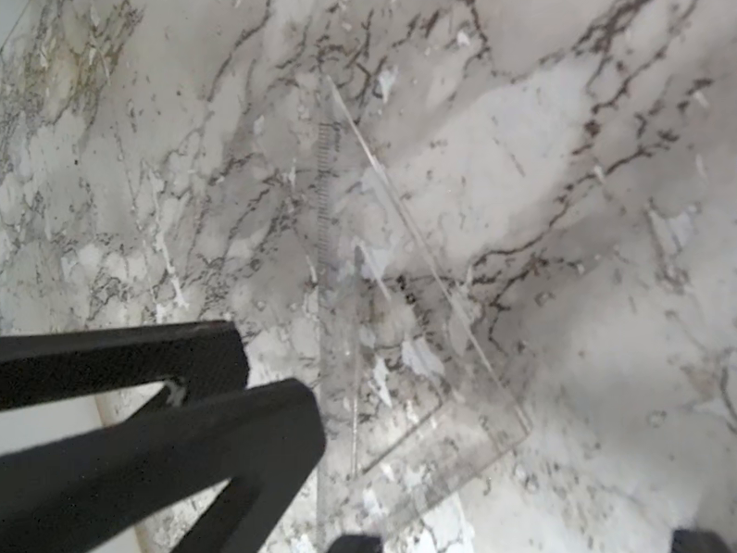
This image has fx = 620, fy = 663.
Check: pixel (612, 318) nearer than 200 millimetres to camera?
Yes

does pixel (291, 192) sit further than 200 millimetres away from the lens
No

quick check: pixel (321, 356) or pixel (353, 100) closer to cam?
pixel (353, 100)

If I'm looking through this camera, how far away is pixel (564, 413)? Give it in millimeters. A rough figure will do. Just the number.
108

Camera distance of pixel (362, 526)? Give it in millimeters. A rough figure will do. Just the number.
158

